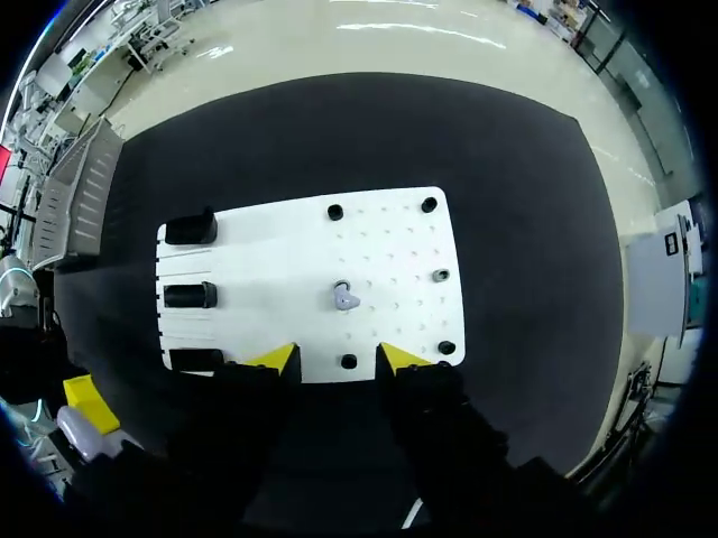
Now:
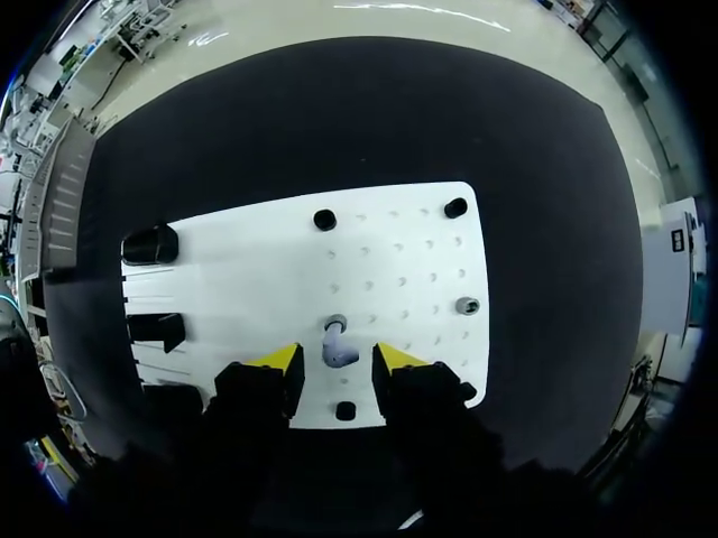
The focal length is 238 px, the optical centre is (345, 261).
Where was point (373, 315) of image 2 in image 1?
[369, 281]
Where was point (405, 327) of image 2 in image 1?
[394, 291]
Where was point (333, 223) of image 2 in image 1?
[341, 215]
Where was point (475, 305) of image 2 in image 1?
[447, 273]
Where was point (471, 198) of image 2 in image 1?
[441, 198]
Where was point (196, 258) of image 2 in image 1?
[232, 241]
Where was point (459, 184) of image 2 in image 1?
[433, 188]
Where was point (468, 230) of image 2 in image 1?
[440, 221]
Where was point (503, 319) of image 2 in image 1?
[474, 291]
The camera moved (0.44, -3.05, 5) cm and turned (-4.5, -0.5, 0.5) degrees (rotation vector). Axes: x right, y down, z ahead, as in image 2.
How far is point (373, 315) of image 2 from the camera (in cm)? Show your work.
Match in image 1: (369, 281)
Lens distortion: small
Without the rotation = (369, 281) rotated by (4.5, 0.5, -0.5) degrees = (371, 262)
Disparity in y = 262 - 315 = -53 px
Pixels from centre = 262 - 261 = 1 px
Depth = (focal length · move down - pixels from centre · move ahead) / disparity = (238 · (-3.05) - 1 · 5) / (-53) = (-725.9 - 5) / (-53) = -730.9 / (-53) = 13.8 cm
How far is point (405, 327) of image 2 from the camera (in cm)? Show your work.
Match in image 1: (394, 291)
Lens distortion: small
Without the rotation = (394, 291) rotated by (4.5, 0.5, -0.5) degrees = (396, 272)
Disparity in y = 272 - 327 = -55 px
Pixels from centre = 272 - 261 = 11 px
Depth = (focal length · move down - pixels from centre · move ahead) / disparity = (238 · (-3.05) - 11 · 5) / (-55) = (-725.9 - 55) / (-55) = -780.9 / (-55) = 14.2 cm
